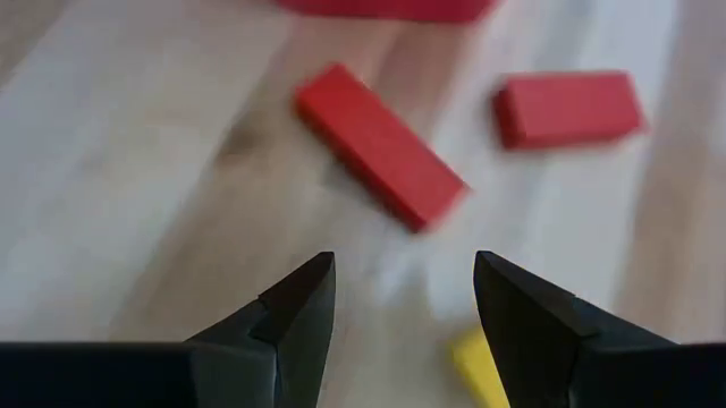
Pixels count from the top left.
1. Which of the yellow block located at x=482, y=363 and the spot at x=521, y=281 is at the front, depth-wise?
The spot at x=521, y=281, it seems.
2. Please tell me whether the spot at x=634, y=346 or the spot at x=616, y=98 is farther from the camera.
The spot at x=616, y=98, it's more distant.
3. What is the distance between the camera and the spot at x=402, y=271?
It's about 148 millimeters away.
